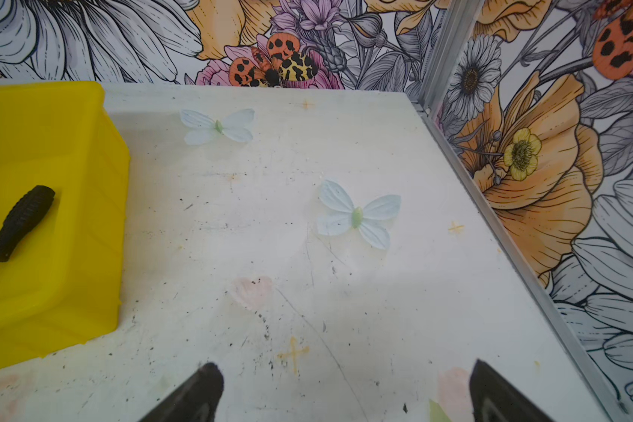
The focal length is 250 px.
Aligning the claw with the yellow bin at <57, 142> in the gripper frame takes 31.0 cm left and 4.4 cm up.
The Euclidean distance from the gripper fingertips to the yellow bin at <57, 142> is 38.7 cm.
